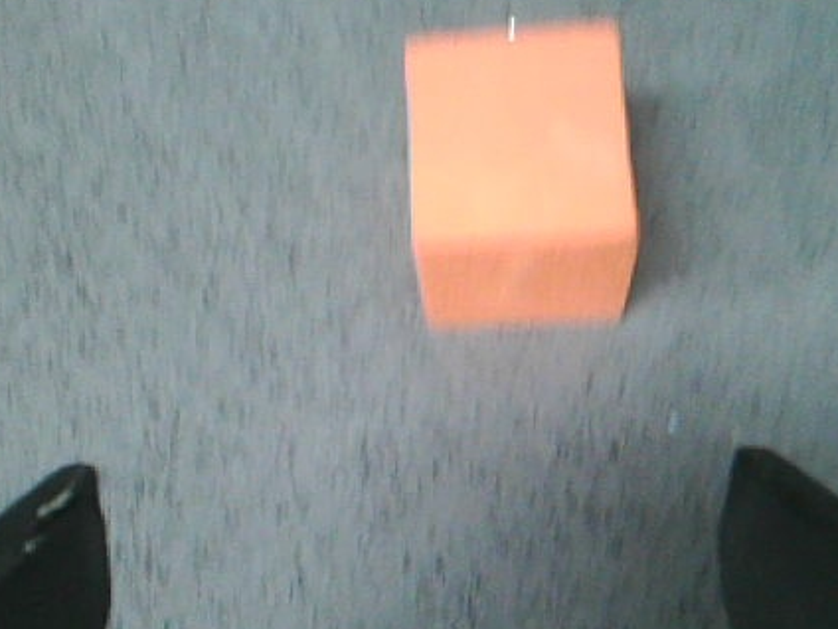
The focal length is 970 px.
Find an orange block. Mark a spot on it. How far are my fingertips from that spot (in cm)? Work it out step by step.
Where the fingertips would meet: pixel (435, 531), depth ~ 11.7 cm
Orange block: pixel (520, 163), depth ~ 25.8 cm
Forward = object depth - fingertip depth = 25.8 - 11.7 = 14.1 cm
Right of the fingertips ~ 2.6 cm
Down from the fingertips ~ -5.9 cm
Straight-line distance = sqrt(forward**2 + right**2 + down**2) = sqrt(14.1**2 + 2.6**2 + (-5.9)**2) = 15.5 cm
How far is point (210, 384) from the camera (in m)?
0.303
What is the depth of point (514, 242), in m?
0.251
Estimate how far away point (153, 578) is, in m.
0.279
